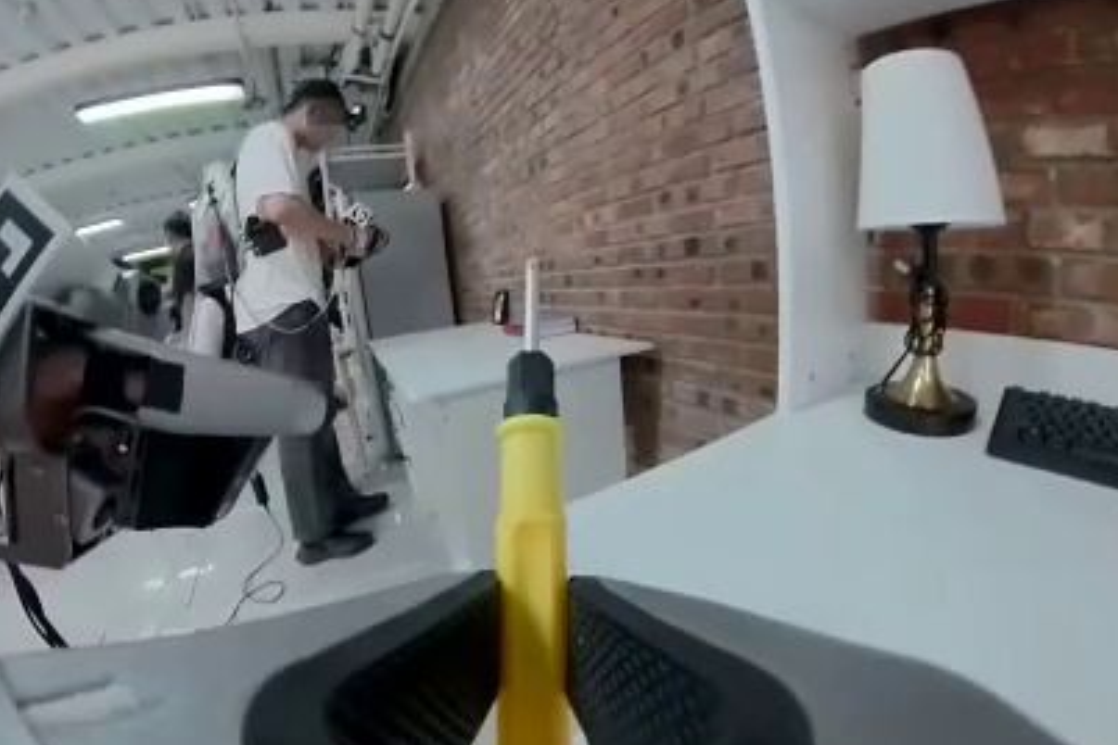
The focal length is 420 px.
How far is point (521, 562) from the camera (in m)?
0.10
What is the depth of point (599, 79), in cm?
100.5
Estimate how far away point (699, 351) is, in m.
0.95
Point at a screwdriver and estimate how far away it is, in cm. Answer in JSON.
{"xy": [529, 526], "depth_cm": 10.7}
